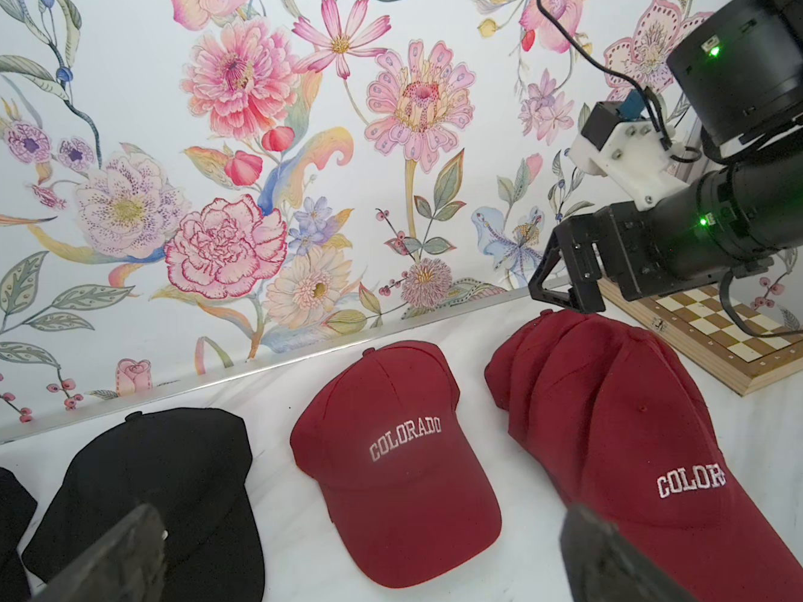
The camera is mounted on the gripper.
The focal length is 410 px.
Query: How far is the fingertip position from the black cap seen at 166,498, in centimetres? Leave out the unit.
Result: 32.8
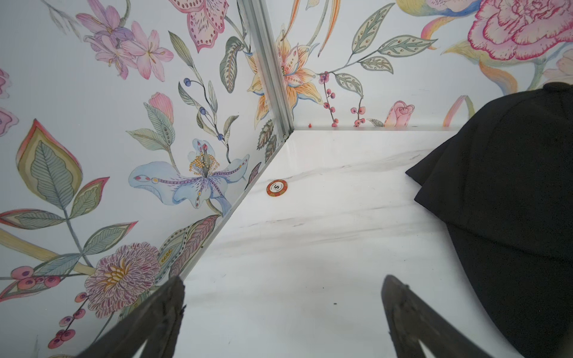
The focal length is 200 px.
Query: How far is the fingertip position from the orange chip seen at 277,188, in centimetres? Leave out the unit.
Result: 27.0
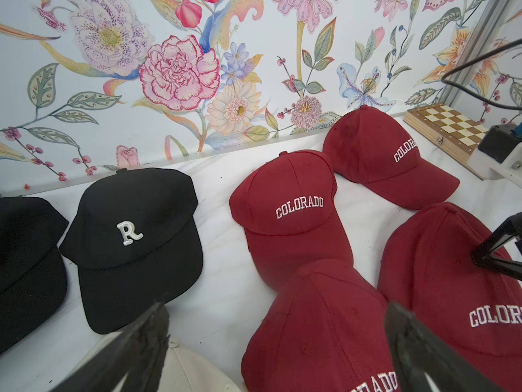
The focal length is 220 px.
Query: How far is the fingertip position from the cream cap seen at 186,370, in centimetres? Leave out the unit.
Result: 16.5
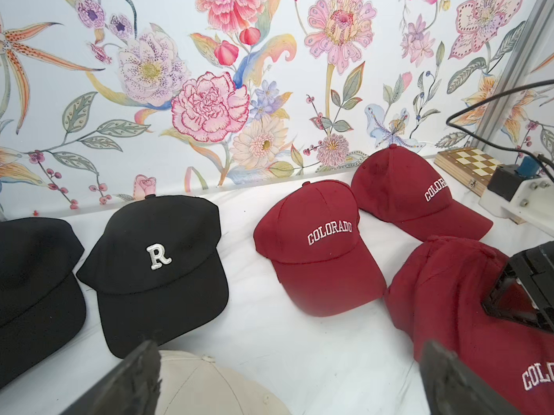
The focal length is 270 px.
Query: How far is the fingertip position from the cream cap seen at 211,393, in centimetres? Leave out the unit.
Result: 17.6
